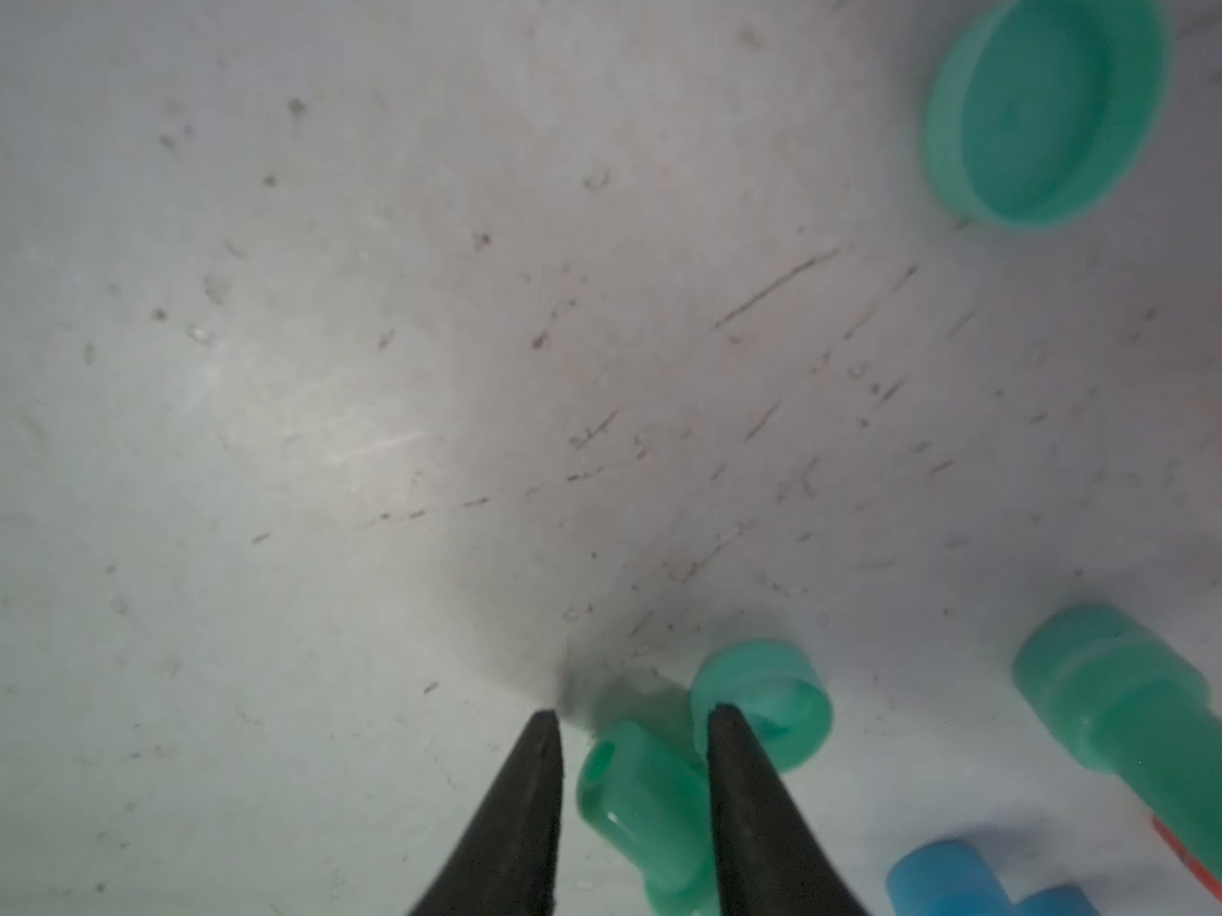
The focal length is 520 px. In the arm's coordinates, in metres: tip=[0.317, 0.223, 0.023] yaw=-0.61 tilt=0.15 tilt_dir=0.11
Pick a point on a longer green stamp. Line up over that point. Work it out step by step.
Longer green stamp: at (1173, 761)
Going straight down, the gripper lands at: (634, 737)
Error right in the picture ≈ 0.088 m
Error up in the picture ≈ 0.004 m
Picture right, in the arm's axes = (cos(yaw), sin(yaw)) = (cos(-0.61), sin(-0.61)) = (0.820, -0.573)
Picture up, in the arm's axes = (-sin(yaw), cos(yaw)) = (0.573, 0.820)
Move = error right × picture right + error up × picture up = 0.088 × (0.820, -0.573) + 0.004 × (0.573, 0.820) = (0.074, -0.047) m
Target = tip + move = (0.317, 0.223) + (0.074, -0.047) = (0.391, 0.176) m
Length of the move = √(0.074² + (-0.047)²) = 0.088 m
Lined up before the move (within 0.02 m)? 0.088 ≥ 0.02, so no
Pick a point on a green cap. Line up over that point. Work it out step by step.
Green cap: at (765, 703)
Going straight down, the gripper lands at: (634, 737)
Error right in the picture ≈ 0.026 m
Error up in the picture ≈ 0.001 m
Picture right, in the arm's axes = (cos(yaw), sin(yaw)) = (cos(-0.61), sin(-0.61)) = (0.820, -0.573)
Picture up, in the arm's axes = (-sin(yaw), cos(yaw)) = (0.573, 0.820)
Move = error right × picture right + error up × picture up = 0.026 × (0.820, -0.573) + 0.001 × (0.573, 0.820) = (0.022, -0.014) m
Target = tip + move = (0.317, 0.223) + (0.022, -0.014) = (0.339, 0.209) m
Length of the move = √(0.022² + (-0.014)²) = 0.026 m
Lined up before the move (within 0.02 m)? 0.026 ≥ 0.02, so no
